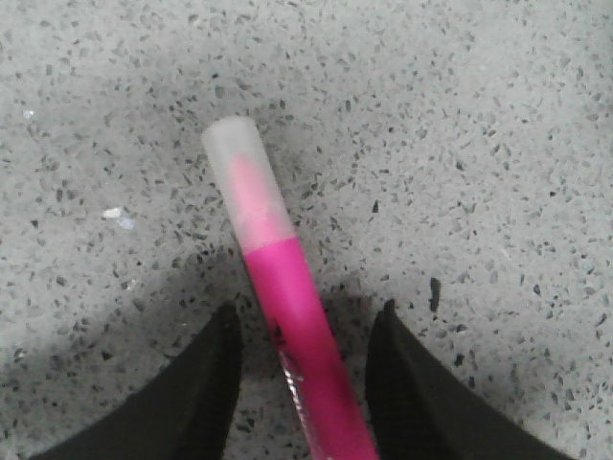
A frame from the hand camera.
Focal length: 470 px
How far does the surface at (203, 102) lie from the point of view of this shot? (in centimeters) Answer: About 14 centimetres
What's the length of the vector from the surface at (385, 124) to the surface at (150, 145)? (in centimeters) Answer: About 7 centimetres
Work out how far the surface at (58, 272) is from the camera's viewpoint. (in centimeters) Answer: About 13 centimetres
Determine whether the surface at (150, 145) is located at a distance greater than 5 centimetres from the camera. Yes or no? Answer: Yes
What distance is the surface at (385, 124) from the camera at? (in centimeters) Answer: About 14 centimetres
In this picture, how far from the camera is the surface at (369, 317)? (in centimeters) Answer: About 13 centimetres
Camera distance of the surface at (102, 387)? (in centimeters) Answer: About 12 centimetres
